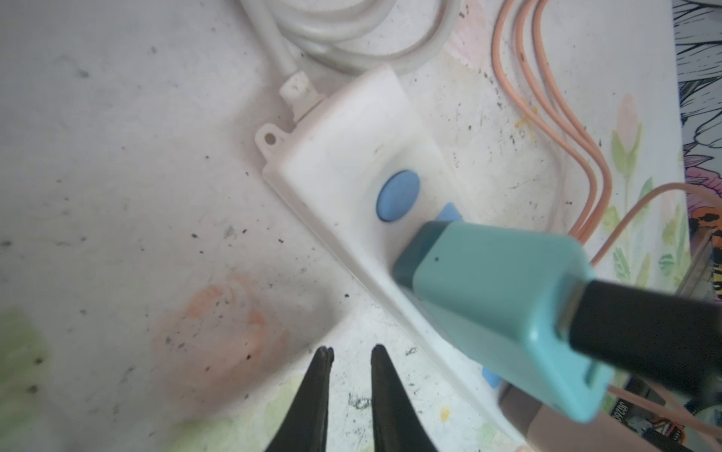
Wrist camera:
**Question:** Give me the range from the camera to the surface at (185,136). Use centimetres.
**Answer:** 8.3

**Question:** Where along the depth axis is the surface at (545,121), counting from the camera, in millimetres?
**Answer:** 167

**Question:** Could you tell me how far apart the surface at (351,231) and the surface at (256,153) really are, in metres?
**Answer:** 0.045

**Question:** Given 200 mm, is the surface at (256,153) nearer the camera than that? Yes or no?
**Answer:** yes

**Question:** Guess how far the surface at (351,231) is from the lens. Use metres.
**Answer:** 0.080

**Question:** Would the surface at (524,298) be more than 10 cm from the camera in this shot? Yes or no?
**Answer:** no

